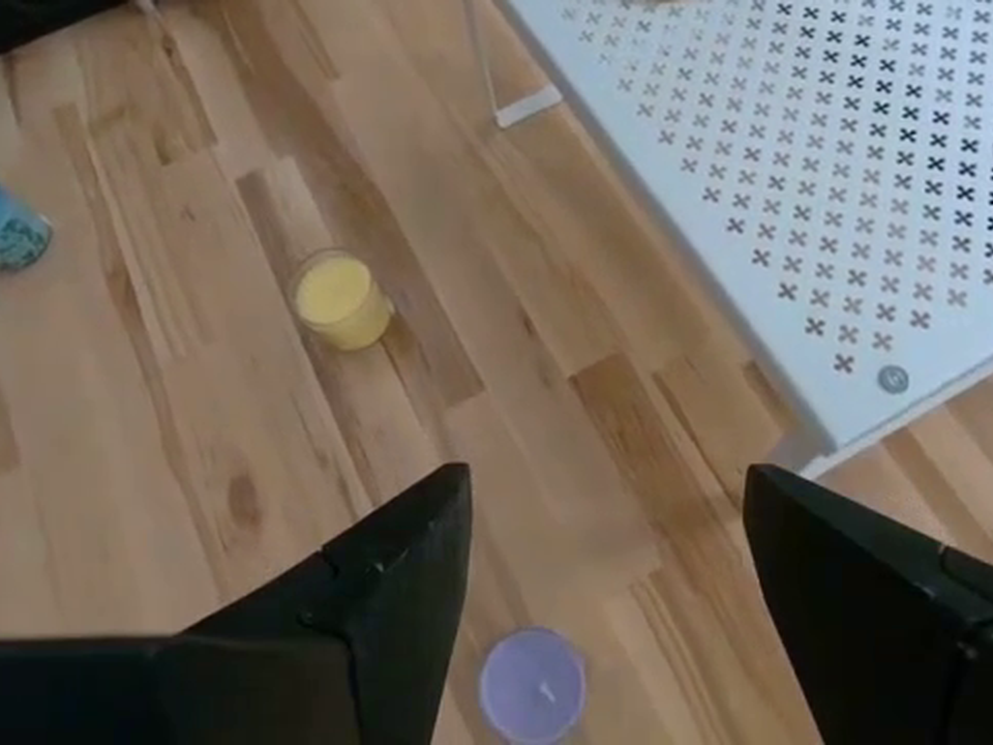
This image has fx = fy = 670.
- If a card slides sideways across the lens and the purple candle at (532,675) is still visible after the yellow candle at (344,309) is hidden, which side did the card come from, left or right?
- left
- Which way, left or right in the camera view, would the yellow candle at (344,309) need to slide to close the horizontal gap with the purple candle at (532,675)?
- right
